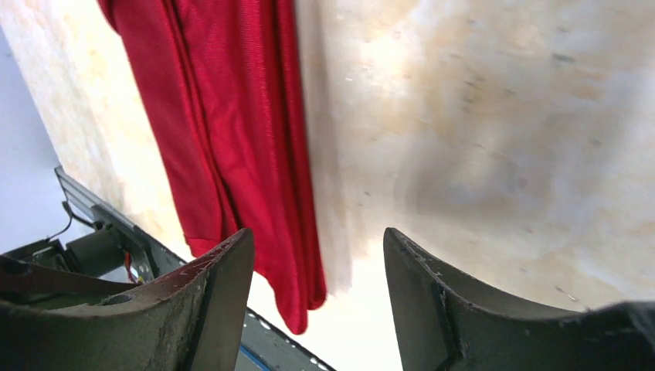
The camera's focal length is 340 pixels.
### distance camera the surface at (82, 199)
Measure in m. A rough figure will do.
Approx. 0.60 m.

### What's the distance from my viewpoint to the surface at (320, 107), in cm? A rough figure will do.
Approx. 17 cm.

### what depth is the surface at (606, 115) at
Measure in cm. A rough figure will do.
Approx. 10 cm.

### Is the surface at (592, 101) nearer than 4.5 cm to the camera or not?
No.

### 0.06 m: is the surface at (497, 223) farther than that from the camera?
Yes.

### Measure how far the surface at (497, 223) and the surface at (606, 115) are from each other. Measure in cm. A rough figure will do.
Approx. 5 cm.

